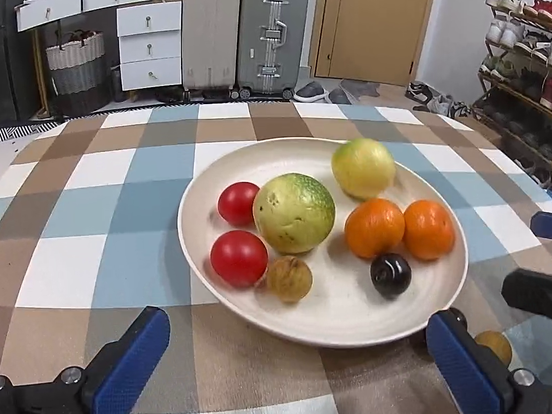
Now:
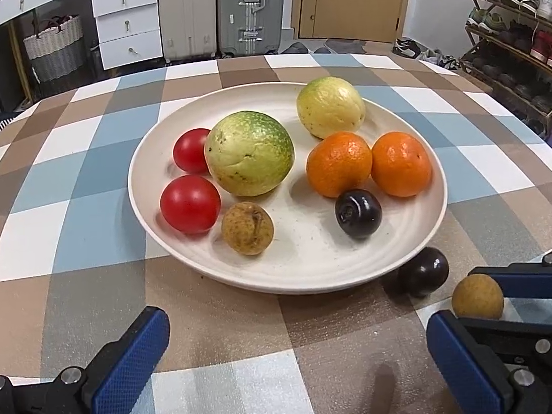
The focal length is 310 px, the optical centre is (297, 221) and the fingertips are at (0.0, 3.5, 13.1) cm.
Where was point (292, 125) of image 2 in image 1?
[327, 182]
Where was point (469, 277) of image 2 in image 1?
[484, 333]
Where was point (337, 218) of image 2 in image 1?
[372, 278]
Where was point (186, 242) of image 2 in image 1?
[233, 292]
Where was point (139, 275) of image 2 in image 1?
[185, 320]
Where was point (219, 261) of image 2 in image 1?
[264, 312]
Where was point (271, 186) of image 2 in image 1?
[313, 245]
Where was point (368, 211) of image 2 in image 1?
[400, 274]
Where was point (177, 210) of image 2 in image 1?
[228, 263]
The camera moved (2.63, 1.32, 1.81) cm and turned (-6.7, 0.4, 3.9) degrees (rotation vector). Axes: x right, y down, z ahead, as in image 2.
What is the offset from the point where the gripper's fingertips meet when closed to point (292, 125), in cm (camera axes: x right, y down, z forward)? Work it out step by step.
Same point in image 1: (327, 182)
Lens distortion: small
Corrected for the turn = (327, 182) rotated by (6.7, -0.4, -3.9) degrees = (321, 143)
Shift in x = 321 - 292 = 29 px
Pixels from centre = 321 - 297 = 24 px
Depth = (focal length * move right - pixels from centre * move ahead) / shift = (310 * 2.63 - 24 * 1.81) / 29 = (815.3 - 43.44) / 29 = 771.86 / 29 = 26.6 cm
Right of the camera: about -0.5 cm
Down from the camera: about -8.5 cm
Offset = (right, down, depth) - fingertips = (-0.5, -8.5, 26.6) - (0.0, 3.5, 13.1) = (-0.5, -12.0, 13.5) cm
Between the fingers? no
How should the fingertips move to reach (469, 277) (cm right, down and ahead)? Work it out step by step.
Same point in image 1: (484, 333)
Lens distortion: too large to triangulate
Estimated depth: about 14.4 cm
Right of the camera: about 9.1 cm
Down from the camera: about 3.0 cm
Offset = (right, down, depth) - fingertips = (9.1, 3.0, 14.4) - (0.0, 3.5, 13.1) = (9.1, -0.5, 1.3) cm
Between the fingers? no
